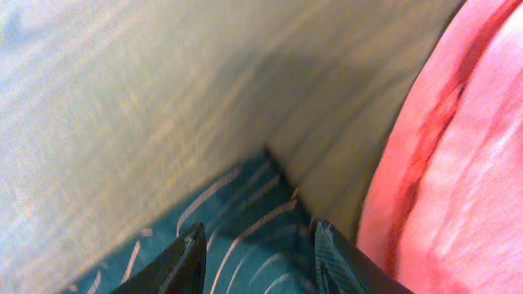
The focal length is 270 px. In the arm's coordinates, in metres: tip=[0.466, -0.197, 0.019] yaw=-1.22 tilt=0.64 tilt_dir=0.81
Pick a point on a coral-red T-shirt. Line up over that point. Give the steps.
Coral-red T-shirt: at (458, 163)
Spot straight below the gripper: (279, 229)
Offset right in the picture ≈ 0.073 m
Offset up in the picture ≈ 0.030 m
Picture right, in the arm's axes = (cos(yaw), sin(yaw)) = (cos(-1.22), sin(-1.22)) = (0.344, -0.939)
Picture up, in the arm's axes = (-sin(yaw), cos(yaw)) = (0.939, 0.344)
Move = offset right * picture right + offset up * picture up = 0.073 * (0.344, -0.939) + 0.030 * (0.939, 0.344) = (0.053, -0.058) m
New position = tip + move = (0.466, -0.197) + (0.053, -0.058) = (0.519, -0.255) m
Distance to move = sqrt(0.053^2 + (-0.058)^2) = 0.079 m
Lined up to begin with (within 0.02 m)? 0.079 >= 0.02, so no
